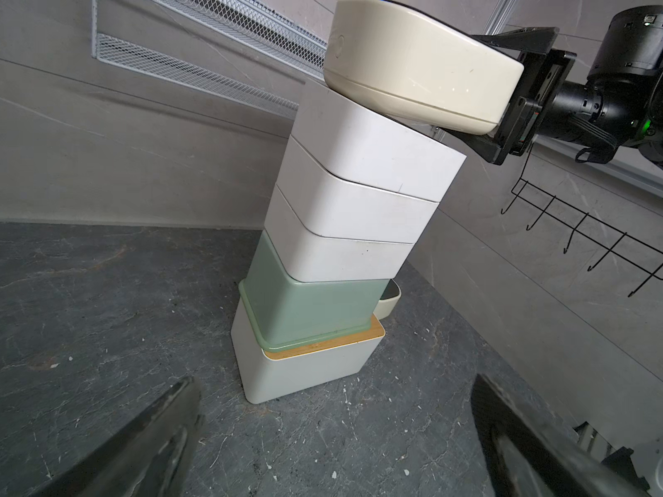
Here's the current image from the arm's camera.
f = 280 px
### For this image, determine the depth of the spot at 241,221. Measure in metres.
0.716 m

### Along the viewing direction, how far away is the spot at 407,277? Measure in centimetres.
83.7 cm

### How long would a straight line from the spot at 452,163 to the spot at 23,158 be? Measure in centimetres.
63.6 cm

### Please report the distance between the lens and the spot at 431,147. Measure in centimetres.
27.3 cm

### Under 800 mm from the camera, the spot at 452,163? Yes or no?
yes

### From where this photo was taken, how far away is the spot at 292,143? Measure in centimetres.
31.1 cm

